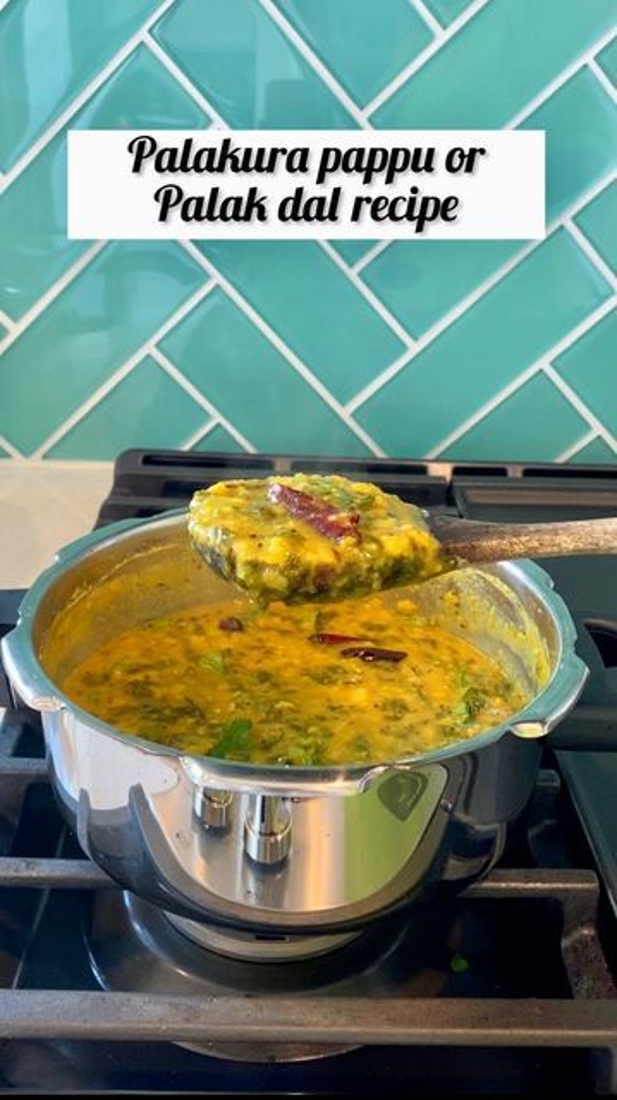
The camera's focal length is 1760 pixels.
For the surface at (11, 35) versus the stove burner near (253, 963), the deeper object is the surface at (11, 35).
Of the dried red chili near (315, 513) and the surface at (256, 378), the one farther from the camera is the surface at (256, 378).
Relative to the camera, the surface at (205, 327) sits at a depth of 0.85 meters.
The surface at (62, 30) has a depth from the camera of 0.79 meters.
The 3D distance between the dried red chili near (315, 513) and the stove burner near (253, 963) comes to 0.17 meters.
